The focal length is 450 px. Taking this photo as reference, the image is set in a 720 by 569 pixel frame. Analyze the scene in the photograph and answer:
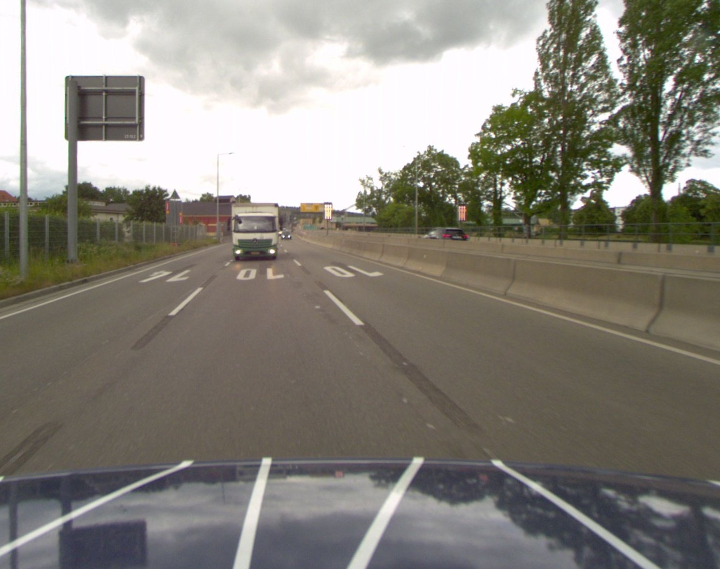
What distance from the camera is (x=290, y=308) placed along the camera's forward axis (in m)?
9.17

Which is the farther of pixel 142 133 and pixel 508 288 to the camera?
pixel 142 133

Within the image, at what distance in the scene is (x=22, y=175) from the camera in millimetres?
10032

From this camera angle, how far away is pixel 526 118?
34065mm

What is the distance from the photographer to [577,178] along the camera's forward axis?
34.3 m

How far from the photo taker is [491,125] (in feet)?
132

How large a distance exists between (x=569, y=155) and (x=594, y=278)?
94.4ft

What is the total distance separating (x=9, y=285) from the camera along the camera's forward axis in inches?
375

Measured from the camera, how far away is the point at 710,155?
26185mm

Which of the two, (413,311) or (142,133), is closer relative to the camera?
(413,311)

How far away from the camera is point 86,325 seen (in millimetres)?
7457

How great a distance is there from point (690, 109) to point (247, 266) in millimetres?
23203

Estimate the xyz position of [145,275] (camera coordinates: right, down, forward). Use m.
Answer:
(-8.13, -0.27, 15.78)

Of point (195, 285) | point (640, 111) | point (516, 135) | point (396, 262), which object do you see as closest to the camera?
point (195, 285)

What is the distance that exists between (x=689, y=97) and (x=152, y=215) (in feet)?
165

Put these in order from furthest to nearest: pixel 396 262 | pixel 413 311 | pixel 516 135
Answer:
pixel 516 135 → pixel 396 262 → pixel 413 311

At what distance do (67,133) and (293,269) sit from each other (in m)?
10.1

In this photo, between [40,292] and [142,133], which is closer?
[40,292]

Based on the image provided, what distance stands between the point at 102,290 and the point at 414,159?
53426 millimetres

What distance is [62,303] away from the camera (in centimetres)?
957

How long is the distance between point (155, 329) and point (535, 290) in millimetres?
7204

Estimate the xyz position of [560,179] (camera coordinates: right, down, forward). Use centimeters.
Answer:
(1355, -754, 3430)

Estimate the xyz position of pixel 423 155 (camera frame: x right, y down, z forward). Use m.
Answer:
(8.05, -17.42, 61.58)
